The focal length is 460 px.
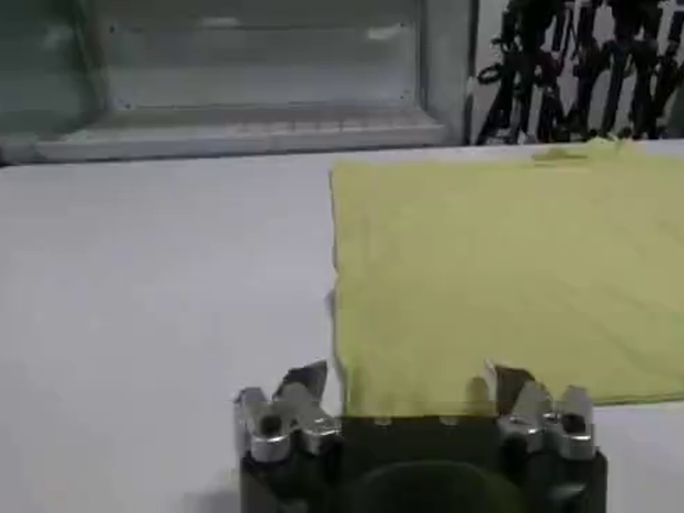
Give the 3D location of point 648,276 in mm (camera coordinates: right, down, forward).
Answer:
(221, 15, 312)

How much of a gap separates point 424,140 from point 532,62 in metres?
0.37

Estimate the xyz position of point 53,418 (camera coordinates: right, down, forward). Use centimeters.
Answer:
(-13.6, 7.7, 22.7)

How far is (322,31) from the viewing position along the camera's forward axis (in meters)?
1.31

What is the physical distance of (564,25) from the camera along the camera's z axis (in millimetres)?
983

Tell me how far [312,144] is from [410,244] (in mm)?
731

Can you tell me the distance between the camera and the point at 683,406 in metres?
0.20

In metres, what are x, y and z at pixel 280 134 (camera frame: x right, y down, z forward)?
(-0.135, -0.274, 1.053)

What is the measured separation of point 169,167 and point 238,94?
0.83 meters

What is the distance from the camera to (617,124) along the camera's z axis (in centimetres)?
133.0

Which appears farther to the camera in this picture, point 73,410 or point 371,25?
point 371,25

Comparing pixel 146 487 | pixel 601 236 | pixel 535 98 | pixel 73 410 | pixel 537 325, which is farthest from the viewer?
pixel 535 98

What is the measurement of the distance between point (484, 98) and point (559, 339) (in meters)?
1.29

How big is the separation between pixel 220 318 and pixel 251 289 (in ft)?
0.12

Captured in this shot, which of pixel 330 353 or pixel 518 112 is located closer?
pixel 330 353

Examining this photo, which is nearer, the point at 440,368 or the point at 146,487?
the point at 146,487

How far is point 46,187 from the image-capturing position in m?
0.56

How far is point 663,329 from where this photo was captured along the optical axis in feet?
0.84

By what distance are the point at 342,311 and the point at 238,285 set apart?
3.29 inches

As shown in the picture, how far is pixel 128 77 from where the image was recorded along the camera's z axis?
133.7cm

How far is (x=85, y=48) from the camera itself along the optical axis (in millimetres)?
1287

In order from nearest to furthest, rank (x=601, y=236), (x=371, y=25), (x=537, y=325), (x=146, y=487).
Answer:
(x=146, y=487) → (x=537, y=325) → (x=601, y=236) → (x=371, y=25)

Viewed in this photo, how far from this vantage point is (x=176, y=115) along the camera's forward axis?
1274 millimetres
